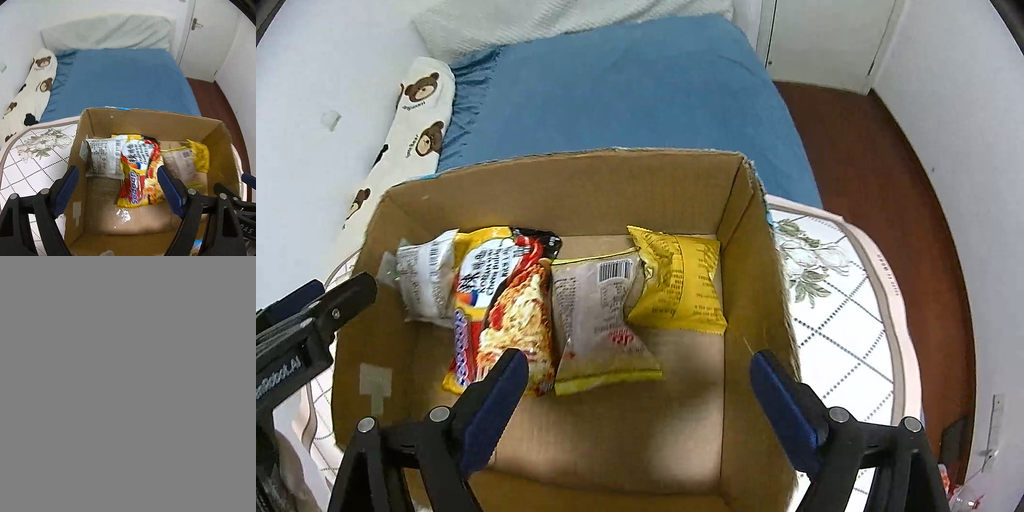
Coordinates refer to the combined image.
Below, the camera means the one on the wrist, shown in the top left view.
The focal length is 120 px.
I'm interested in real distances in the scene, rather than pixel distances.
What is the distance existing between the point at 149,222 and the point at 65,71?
1.24m

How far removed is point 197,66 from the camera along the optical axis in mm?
1495

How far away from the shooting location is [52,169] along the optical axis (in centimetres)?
23.2

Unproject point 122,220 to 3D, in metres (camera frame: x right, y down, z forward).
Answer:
(-0.006, 0.198, 0.206)

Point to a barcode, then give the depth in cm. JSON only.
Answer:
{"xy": [186, 153], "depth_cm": 26.7}

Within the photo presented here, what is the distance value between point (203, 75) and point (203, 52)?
0.47 m

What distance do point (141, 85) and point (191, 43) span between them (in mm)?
1139

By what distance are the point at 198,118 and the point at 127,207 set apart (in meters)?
0.24

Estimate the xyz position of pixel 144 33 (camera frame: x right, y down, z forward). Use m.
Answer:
(0.215, -1.056, 1.035)

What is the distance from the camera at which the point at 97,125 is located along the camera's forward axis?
0.26m

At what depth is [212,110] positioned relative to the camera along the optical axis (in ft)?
4.68

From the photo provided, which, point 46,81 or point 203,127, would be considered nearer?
point 203,127

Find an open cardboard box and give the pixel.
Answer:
(221, 149)

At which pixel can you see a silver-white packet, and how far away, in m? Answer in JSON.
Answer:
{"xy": [106, 156], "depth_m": 0.229}

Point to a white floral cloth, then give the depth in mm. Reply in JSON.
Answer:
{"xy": [32, 157], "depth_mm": 237}

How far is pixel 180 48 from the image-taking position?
4.154ft

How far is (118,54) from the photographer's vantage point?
108.5 cm

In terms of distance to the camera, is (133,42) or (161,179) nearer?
(161,179)

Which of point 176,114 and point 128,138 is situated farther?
point 128,138

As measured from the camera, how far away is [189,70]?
1591 mm

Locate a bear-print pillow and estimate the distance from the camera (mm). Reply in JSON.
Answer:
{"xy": [33, 94], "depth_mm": 733}

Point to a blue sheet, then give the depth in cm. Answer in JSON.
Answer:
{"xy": [120, 83], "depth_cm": 88.9}

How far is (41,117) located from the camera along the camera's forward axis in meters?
0.72
